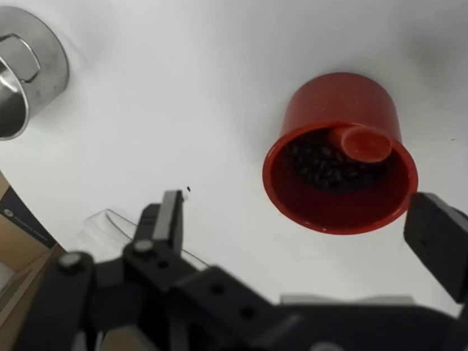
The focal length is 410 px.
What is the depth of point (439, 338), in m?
0.085
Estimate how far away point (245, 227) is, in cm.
43.2
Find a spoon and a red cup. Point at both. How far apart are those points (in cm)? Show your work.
Spoon: at (365, 144), depth ≈ 25.3 cm
Red cup: at (341, 96), depth ≈ 26.3 cm
Gap across the image ≈ 3.3 cm
Depth gap = 26.3 - 25.3 = 1.0 cm
Distance = √(gap across the image² + depth gap²) = √(3.3² + 1.0²) = 3.4 cm
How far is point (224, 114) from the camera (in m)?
0.352
